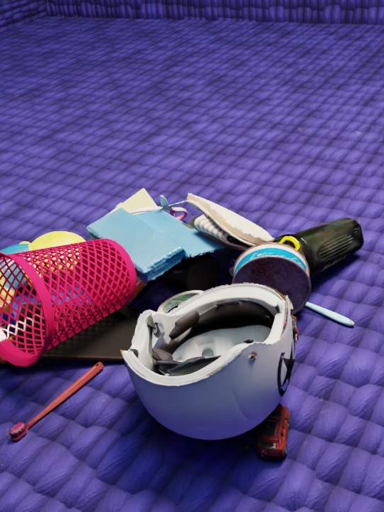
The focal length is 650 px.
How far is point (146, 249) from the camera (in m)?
1.191
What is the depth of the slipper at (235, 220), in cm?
122.1
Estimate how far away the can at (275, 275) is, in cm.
110.2
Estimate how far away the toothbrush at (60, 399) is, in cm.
100.2
